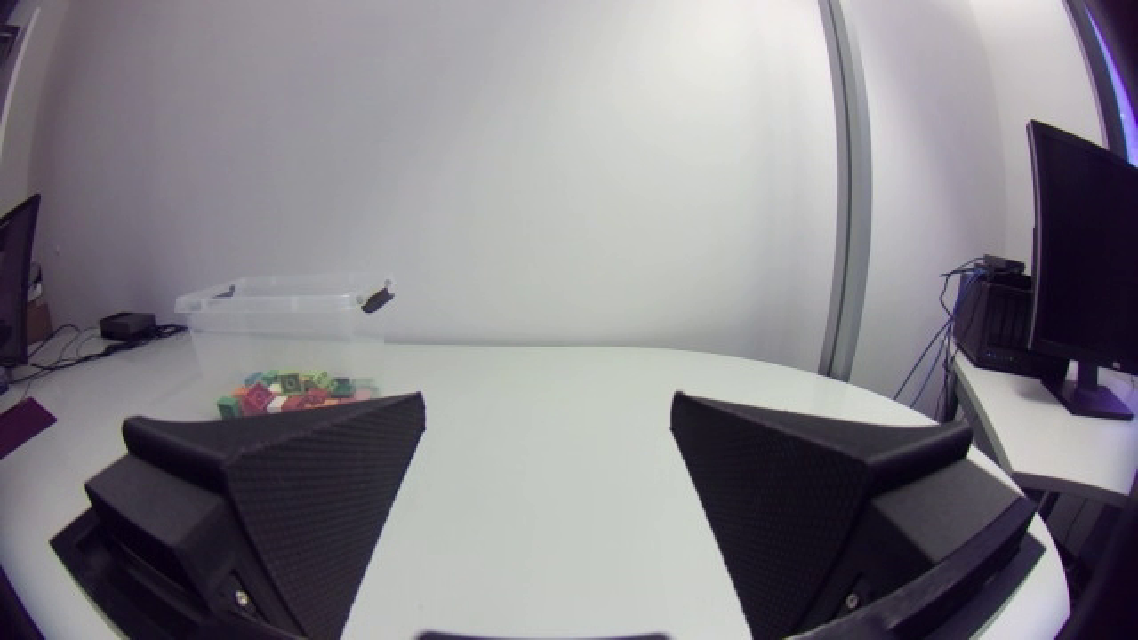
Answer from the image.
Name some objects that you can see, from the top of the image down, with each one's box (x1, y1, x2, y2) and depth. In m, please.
1. clear plastic bin: [174, 274, 389, 393]; 0.368 m
2. colorful toy block: [279, 372, 304, 395]; 0.399 m
3. colorful toy block: [331, 377, 356, 398]; 0.408 m

